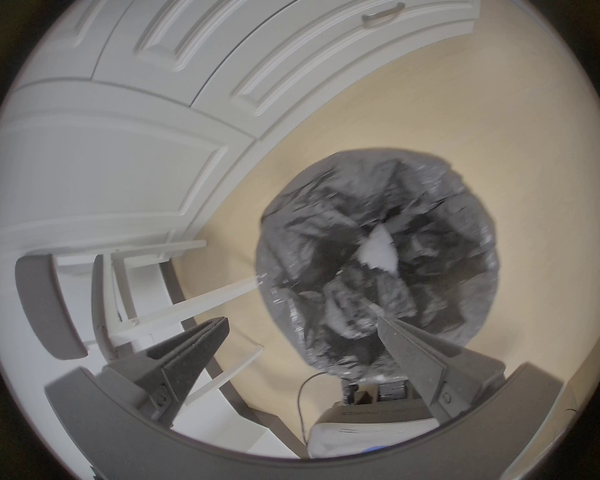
what depth is the point at (314, 388) at
Give it in millimetres.
467 mm.
Along the viewing direction, how far away is the point at (259, 379)? Give it in millimetres.
614 mm.
How far does the camera sit from the point at (310, 219)? Give it in millimetres.
155 mm.
Give the depth of the point at (316, 194) relative to the camera. Give it in millimetres.
139 mm.
How far into the scene is the point at (336, 140), counting from the camera? Give it in millimetres.
349 mm.
Work out whether the point at (236, 138) or the point at (229, 177) is the more distant one.
The point at (229, 177).
